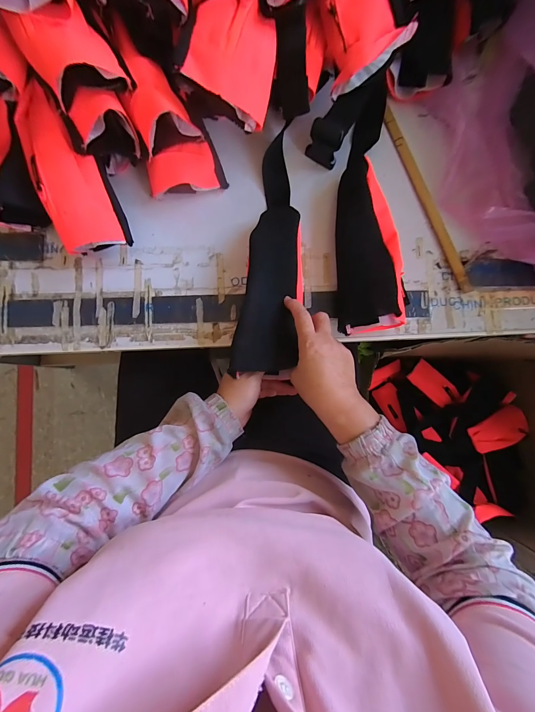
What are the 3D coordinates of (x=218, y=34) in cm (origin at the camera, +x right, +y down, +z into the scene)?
(-5.2, -34.1, 32.1)

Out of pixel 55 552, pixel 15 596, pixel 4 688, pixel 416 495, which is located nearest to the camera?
pixel 4 688

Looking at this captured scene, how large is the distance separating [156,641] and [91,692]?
33mm

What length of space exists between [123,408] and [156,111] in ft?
1.322

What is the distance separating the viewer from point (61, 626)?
0.521 ft

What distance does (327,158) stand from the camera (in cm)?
43.0

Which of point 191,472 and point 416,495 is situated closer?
point 416,495

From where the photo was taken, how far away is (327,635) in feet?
0.620

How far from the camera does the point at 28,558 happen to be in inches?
9.34

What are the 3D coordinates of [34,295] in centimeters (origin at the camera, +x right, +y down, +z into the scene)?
(-32.5, -8.4, 42.2)

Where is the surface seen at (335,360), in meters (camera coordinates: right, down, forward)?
(0.080, 0.005, 0.353)

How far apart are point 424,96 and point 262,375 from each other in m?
0.469

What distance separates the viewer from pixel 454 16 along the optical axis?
419 mm

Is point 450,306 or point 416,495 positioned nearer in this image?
point 416,495

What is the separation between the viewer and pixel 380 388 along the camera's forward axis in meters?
0.988

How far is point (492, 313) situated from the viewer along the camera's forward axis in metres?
0.434

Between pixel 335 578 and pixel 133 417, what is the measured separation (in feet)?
1.279

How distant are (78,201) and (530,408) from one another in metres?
1.226

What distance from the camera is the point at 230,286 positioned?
43.3cm

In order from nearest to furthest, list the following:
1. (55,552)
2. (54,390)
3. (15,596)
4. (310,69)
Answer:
(15,596) → (55,552) → (310,69) → (54,390)

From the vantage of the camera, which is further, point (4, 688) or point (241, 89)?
point (241, 89)

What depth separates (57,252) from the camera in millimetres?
427

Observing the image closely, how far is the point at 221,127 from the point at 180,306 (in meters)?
0.270
